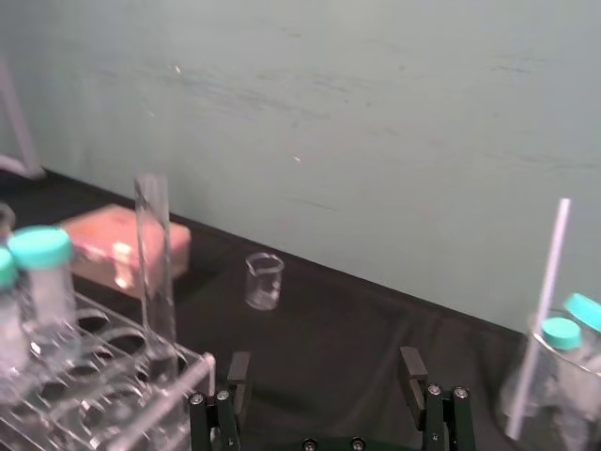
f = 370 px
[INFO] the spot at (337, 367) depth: 13.6 inches
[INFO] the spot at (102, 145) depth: 40.4 inches
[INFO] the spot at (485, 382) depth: 13.7 inches
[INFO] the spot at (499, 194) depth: 25.2 inches
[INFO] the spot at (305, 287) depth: 18.0 inches
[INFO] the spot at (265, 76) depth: 29.5 inches
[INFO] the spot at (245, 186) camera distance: 34.0 inches
